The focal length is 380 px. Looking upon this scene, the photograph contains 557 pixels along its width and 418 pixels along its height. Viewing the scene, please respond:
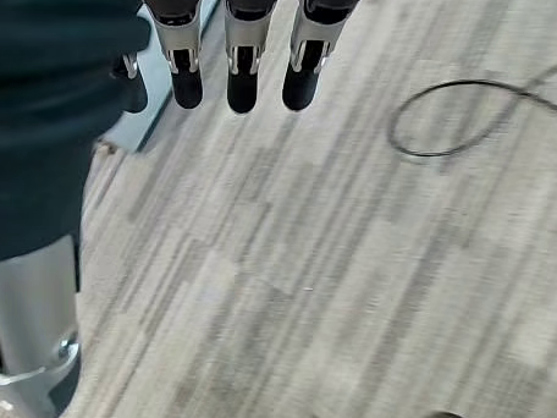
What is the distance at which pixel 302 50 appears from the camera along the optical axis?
0.162m

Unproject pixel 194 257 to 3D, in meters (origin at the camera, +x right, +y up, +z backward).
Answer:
(-0.160, -0.092, -0.727)

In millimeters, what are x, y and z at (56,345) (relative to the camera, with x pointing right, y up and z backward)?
(-47, -29, -77)

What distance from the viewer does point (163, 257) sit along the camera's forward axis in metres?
0.751

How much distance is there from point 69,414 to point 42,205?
2.923 feet

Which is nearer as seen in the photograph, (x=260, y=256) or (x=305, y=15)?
(x=305, y=15)

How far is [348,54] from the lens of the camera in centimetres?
73.3

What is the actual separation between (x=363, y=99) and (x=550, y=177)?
28.6cm

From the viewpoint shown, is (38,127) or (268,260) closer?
(38,127)

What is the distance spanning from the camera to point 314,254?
25.61 inches

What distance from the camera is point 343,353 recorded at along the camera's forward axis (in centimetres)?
60.0

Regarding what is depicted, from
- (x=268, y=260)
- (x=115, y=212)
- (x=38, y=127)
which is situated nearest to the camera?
(x=38, y=127)

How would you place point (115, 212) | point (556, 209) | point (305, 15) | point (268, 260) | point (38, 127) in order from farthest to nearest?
1. point (115, 212)
2. point (268, 260)
3. point (556, 209)
4. point (305, 15)
5. point (38, 127)

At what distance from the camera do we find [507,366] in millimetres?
541

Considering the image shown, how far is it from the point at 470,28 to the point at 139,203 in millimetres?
679

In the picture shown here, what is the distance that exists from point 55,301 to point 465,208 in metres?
0.614

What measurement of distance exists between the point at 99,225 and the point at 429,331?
2.214 ft

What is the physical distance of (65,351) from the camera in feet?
0.263

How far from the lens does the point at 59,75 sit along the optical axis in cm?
5.1

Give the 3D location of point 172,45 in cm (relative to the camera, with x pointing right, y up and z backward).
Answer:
(-4.3, 6.7, -15.2)

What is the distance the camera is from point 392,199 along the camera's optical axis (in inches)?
25.00

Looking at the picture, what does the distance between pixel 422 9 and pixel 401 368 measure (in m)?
0.587

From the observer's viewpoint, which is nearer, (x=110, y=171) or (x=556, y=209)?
(x=556, y=209)
